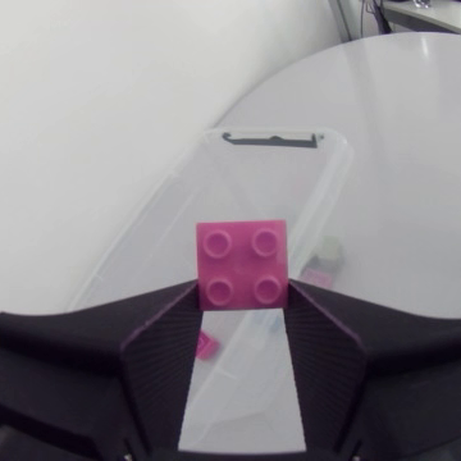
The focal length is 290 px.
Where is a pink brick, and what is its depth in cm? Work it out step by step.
Location: (242, 247)
Edges: (240, 221), (244, 308)
Span in pixels = sqrt((244 - 240)**2 + (308 - 221)**2) = 87 px
Real span ~ 3.0 cm
Depth = focal length * real span / span in pixels = 290 * 3.0 / 87 = 10.0 cm
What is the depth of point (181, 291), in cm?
8.3
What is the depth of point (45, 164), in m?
0.438
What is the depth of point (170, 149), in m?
0.651
